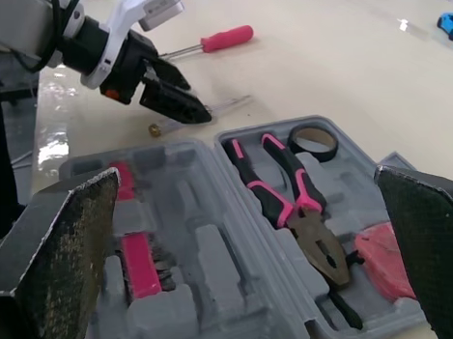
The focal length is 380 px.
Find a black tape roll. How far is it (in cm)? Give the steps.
Pixel: (309, 132)
Edge pixels: (291, 134), (337, 150)
Span in pixels = √((337 - 291)² + (150 - 134)²) = 49 px
Actual span ≈ 4.2 cm
Depth = focal length · actual span / span in pixels = 380 · 4.2 / 49 = 32.6 cm
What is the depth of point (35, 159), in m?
0.339
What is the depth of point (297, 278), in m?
0.226
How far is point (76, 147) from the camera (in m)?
0.351
